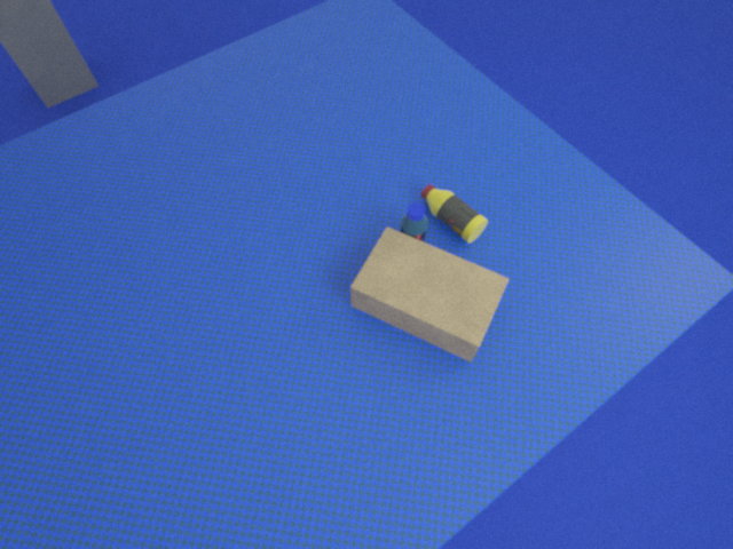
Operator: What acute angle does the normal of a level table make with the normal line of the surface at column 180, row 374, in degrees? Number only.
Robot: 0
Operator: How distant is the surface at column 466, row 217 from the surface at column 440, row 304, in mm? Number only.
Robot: 197
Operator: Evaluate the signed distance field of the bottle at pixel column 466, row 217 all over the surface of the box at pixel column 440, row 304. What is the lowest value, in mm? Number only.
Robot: 71
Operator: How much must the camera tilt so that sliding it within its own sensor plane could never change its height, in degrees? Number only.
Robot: 29
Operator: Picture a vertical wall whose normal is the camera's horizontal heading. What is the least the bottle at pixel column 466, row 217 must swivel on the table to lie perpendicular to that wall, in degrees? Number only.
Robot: 43
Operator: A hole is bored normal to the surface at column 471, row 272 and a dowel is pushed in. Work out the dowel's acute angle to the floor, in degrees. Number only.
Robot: 90
